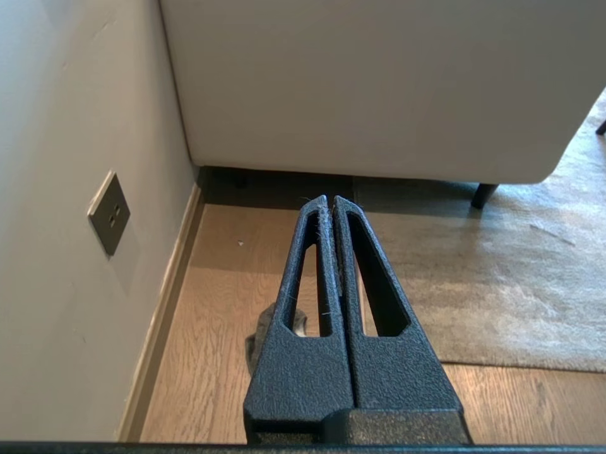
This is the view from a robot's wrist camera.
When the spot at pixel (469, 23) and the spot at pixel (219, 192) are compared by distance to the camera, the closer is the spot at pixel (469, 23).
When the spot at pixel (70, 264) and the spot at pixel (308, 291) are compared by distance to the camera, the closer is the spot at pixel (70, 264).
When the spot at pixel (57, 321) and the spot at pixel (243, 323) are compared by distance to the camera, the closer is the spot at pixel (57, 321).
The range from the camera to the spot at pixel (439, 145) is 91 cm.
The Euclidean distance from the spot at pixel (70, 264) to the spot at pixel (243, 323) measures 45 cm.
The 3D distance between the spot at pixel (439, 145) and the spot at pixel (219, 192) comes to 58 cm.
